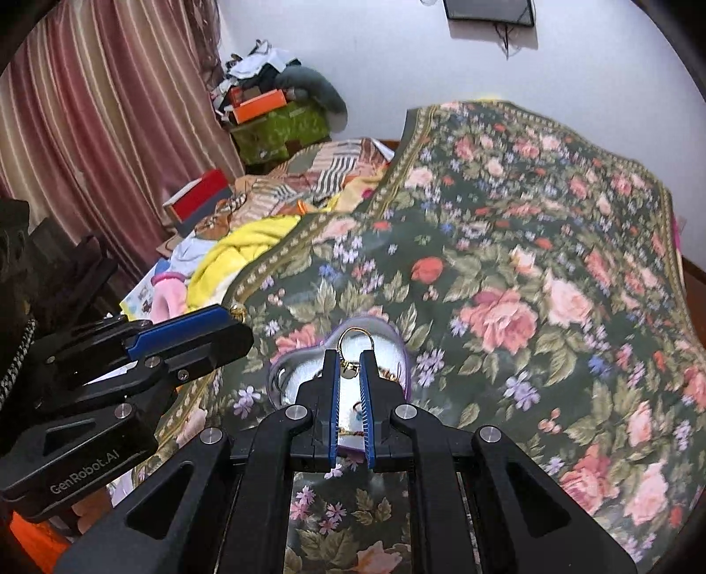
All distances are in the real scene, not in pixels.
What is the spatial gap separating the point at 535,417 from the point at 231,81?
1789 mm

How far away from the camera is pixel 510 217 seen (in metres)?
0.297

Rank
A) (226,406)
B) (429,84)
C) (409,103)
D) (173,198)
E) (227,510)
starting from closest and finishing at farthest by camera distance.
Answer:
(227,510) < (226,406) < (173,198) < (429,84) < (409,103)

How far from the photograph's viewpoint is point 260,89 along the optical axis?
1.059 m

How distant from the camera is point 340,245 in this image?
0.276 meters

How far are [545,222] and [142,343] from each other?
0.392 meters

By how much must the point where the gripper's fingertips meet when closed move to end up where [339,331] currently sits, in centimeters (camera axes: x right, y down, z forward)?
(-0.4, -0.8, 6.7)

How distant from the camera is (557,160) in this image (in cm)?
38.7

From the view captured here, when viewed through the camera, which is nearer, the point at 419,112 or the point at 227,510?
the point at 227,510

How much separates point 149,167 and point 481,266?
65.72 inches

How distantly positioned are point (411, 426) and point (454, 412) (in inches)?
4.44

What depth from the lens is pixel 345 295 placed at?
0.243m

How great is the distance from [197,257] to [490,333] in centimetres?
66.2

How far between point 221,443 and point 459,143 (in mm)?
566

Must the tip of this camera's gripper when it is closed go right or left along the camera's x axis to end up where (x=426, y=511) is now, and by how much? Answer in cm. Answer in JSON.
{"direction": "right", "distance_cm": 1.6}

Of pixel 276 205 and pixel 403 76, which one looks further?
pixel 403 76

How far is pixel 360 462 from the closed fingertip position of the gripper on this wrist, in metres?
0.079

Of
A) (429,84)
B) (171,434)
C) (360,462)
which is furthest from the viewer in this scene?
(429,84)

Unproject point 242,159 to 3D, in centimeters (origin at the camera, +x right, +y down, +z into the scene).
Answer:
(-62.0, -81.3, 145.5)

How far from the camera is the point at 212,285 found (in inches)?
15.11

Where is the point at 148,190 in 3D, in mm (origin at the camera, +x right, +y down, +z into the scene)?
(-1099, -572, 1171)

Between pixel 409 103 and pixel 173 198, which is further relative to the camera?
pixel 409 103

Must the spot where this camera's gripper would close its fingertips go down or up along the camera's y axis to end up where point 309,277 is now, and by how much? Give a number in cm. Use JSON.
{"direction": "up", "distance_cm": 5.1}

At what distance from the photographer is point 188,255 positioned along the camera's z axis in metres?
0.637

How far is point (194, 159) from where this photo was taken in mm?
1302

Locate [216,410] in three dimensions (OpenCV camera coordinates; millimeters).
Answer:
(-111, 103, 204)

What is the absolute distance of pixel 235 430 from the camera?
6.91 inches
